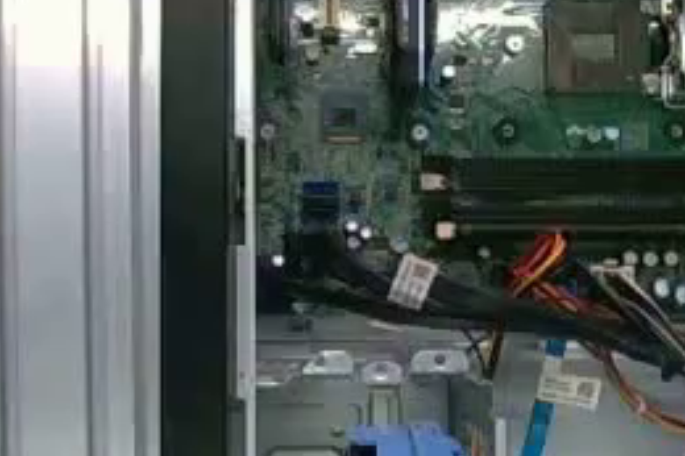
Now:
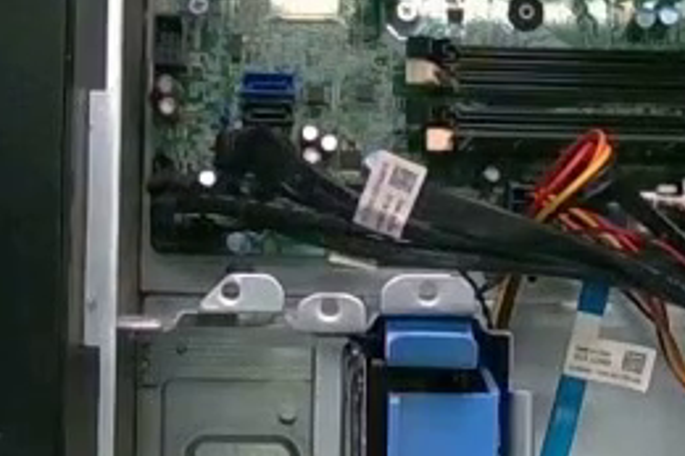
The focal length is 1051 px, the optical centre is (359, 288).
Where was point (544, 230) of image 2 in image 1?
[520, 303]
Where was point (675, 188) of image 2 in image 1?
[617, 261]
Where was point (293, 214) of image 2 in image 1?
[345, 294]
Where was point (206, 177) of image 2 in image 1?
[278, 260]
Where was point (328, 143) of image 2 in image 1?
[364, 233]
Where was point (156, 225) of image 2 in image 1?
hidden
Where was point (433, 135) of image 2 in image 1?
[441, 227]
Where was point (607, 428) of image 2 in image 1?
[569, 435]
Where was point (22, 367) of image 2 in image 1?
[202, 413]
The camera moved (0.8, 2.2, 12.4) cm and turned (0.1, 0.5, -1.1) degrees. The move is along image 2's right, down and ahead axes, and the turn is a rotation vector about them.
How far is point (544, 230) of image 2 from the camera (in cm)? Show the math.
Same point in image 1: (520, 303)
Lens distortion: small
Corrected for the turn = (520, 303) rotated by (-0.1, -0.5, 1.1) degrees = (510, 308)
Shift in y = 308 - 230 = 78 px
Pixels from centre = 308 - 288 = 20 px
Depth = (focal length * move down - pixels from centre * move ahead) / shift = (1051 * 2.2 - 20 * 12.4) / 78 = (2312.2 - 248) / 78 = 2064.2 / 78 = 26.5 cm
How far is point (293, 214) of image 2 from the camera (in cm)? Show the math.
Same point in image 1: (345, 294)
Lens distortion: small
Corrected for the turn = (345, 294) rotated by (-0.1, -0.5, 1.1) degrees = (336, 295)
Shift in y = 295 - 214 = 81 px
Pixels from centre = 295 - 288 = 7 px
Depth = (focal length * move down - pixels from centre * move ahead) / shift = (1051 * 2.2 - 7 * 12.4) / 81 = (2312.2 - 86.8) / 81 = 2225.4 / 81 = 27.5 cm
